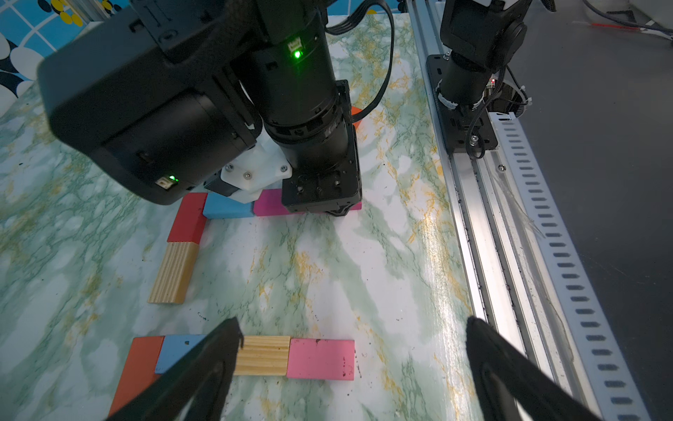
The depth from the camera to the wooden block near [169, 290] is twenty-four centimetres.
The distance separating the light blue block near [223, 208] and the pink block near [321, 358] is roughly nineteen centimetres.
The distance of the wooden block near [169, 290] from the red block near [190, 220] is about seven centimetres.
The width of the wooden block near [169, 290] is three centimetres.
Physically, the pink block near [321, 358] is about six centimetres in length.
